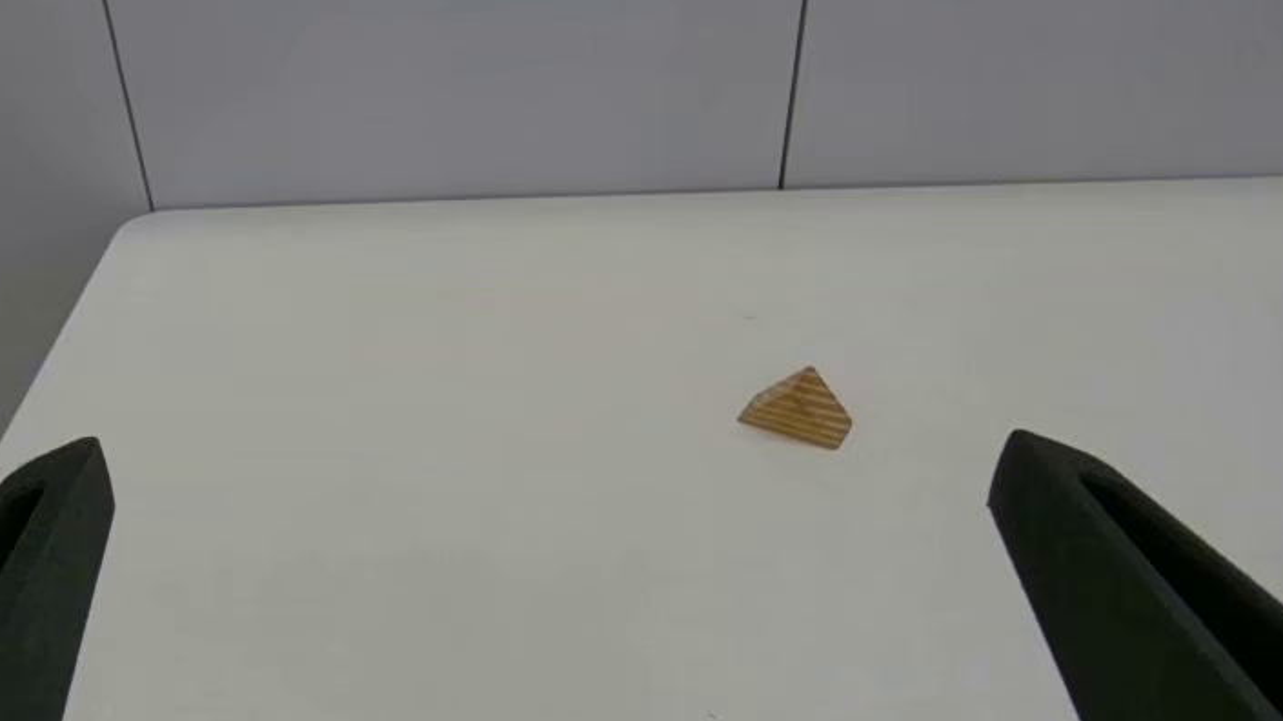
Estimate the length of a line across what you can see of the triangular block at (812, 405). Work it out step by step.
Actual size ≈ 4.1 cm
Edges: (762, 390), (849, 417)
Size in the image = sqrt((849 - 762)^2 + (417 - 390)^2) = 91 px
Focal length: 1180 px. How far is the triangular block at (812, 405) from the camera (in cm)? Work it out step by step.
Distance = focal length * actual size / size in the image = 1180 * 4.1 / 91 = 53.2 cm
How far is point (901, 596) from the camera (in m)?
0.46
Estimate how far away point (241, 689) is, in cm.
42.8
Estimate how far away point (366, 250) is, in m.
0.68
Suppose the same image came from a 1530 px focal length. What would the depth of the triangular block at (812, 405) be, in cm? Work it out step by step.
Distance = focal length * actual size / size in the image = 1530 * 4.1 / 91 = 68.9 cm
